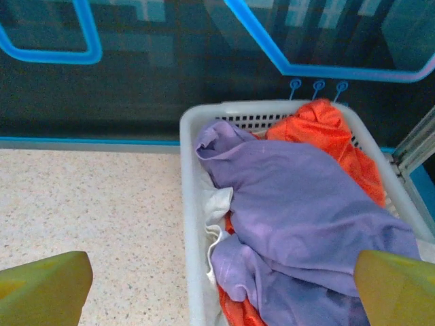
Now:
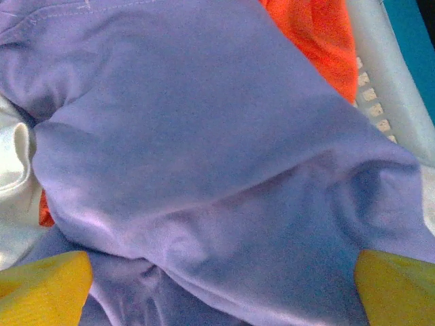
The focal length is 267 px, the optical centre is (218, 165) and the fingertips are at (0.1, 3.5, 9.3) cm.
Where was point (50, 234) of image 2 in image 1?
[233, 236]
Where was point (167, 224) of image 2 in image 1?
[292, 238]
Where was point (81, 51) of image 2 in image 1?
[256, 167]
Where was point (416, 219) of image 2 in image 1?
[413, 251]
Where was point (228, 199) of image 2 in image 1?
[321, 231]
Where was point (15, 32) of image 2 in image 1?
[229, 155]
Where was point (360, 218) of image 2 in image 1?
[385, 247]
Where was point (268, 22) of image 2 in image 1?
[340, 168]
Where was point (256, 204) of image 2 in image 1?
[335, 235]
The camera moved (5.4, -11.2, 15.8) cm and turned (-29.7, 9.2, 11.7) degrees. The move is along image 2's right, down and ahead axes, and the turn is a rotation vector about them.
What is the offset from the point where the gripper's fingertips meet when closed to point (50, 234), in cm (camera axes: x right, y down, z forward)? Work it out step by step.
Match in image 1: (233, 236)
Lens distortion: small
Without the rotation = (233, 236) rotated by (29.7, -9.2, -11.7) degrees = (189, 95)
Disparity in x = 189 - 50 = 139 px
Pixels from centre = 189 - 218 = -29 px
Depth = (focal length × move right - pixels from centre × move ahead) / disparity = (267 × 5.4 - (-29) × 15.8) / 139 = (1441.8 - (-458.2)) / 139 = 1900 / 139 = 13.7 cm
Right of the camera = (x - centre x) × depth / focal length = (50 - 218) × 13.7 / 267 = -8.6 cm
Down from the camera = (y - centre y) × depth / focal length = (234 - 165) × 13.7 / 267 = 3.5 cm
Offset = (right, down, depth) - fingertips = (-8.6, 3.5, 13.7) - (0.1, 3.5, 9.3) = (-8.7, 0.0, 4.4) cm
Between the fingers? no
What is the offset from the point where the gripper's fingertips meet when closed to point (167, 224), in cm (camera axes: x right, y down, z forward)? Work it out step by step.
Match in image 1: (292, 238)
Lens distortion: small
Without the rotation = (292, 238) rotated by (29.7, -9.2, -11.7) degrees = (246, 85)
Disparity in y = 85 - 224 = -139 px
Pixels from centre = 85 - 165 = -80 px
Depth = (focal length × move down - pixels from centre × move ahead) / disparity = (267 × (-11.2) - (-80) × 15.8) / (-139) = (-2990.4 - (-1264)) / (-139) = -1726.4 / (-139) = 12.4 cm
Right of the camera = (x - centre x) × depth / focal length = (167 - 218) × 12.4 / 267 = -2.4 cm
Down from the camera = (y - centre y) × depth / focal length = (224 - 165) × 12.4 / 267 = 2.7 cm
Offset = (right, down, depth) - fingertips = (-2.4, 2.7, 12.4) - (0.1, 3.5, 9.3) = (-2.5, -0.8, 3.1) cm
Between the fingers? no
